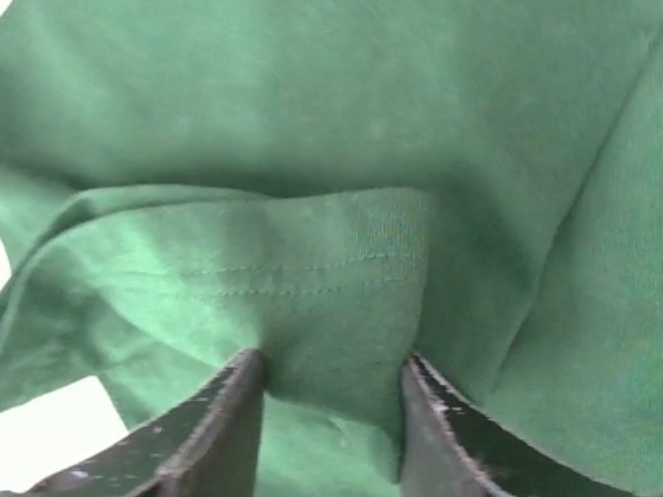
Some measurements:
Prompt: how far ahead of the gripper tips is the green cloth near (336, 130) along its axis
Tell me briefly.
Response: 2.6 inches.

